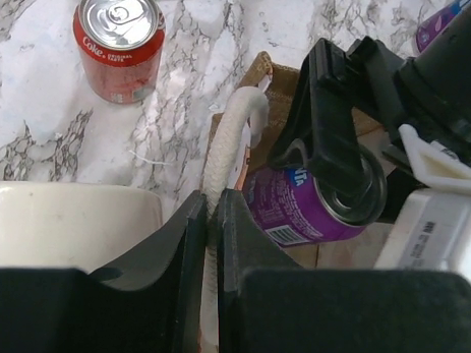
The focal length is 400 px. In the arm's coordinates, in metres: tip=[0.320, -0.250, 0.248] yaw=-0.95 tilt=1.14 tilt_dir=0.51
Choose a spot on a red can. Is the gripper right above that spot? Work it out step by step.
Red can: at (117, 38)
Where the gripper would land: (165, 230)
Offset right in the picture: about -0.047 m
Offset up in the picture: about 0.122 m
Picture right, in the arm's axes = (cos(yaw), sin(yaw)) = (cos(-0.95), sin(-0.95)) = (0.582, -0.813)
Picture up, in the arm's axes = (-sin(yaw), cos(yaw)) = (0.813, 0.582)
Move = offset right * picture right + offset up * picture up = -0.047 * (0.582, -0.813) + 0.122 * (0.813, 0.582) = (0.072, 0.109) m
New position = tip + move = (0.320, -0.250) + (0.072, 0.109) = (0.392, -0.141) m
Length of the move = sqrt(0.072^2 + 0.109^2) = 0.131 m
Lined up (within 0.02 m)? 0.131 >= 0.02, so no
